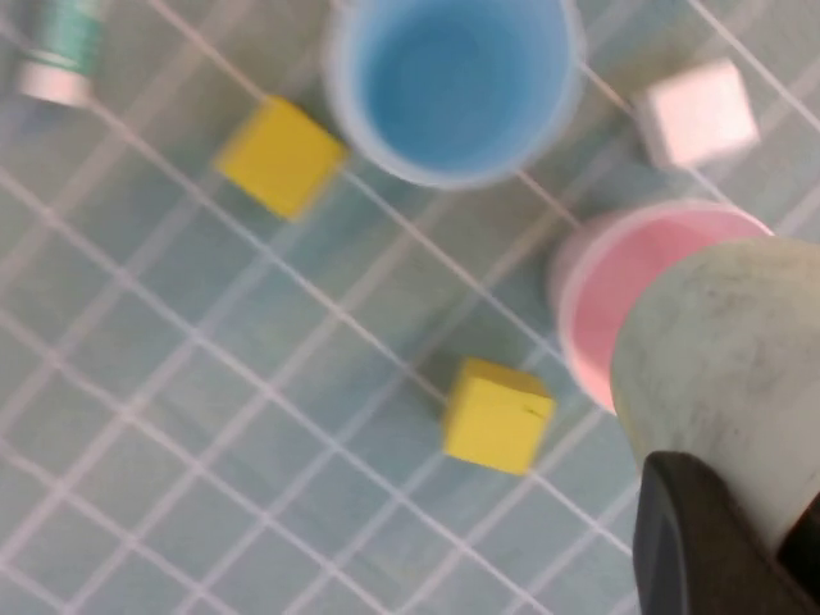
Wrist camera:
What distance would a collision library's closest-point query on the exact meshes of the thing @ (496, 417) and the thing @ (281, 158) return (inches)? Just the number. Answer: 3.6
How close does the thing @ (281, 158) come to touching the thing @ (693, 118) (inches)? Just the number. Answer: 4.6
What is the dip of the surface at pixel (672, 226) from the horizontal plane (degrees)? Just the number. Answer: 13
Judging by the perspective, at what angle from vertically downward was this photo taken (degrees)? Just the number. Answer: 9
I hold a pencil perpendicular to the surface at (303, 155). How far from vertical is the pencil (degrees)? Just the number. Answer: 3
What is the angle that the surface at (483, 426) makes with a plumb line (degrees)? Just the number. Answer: 89
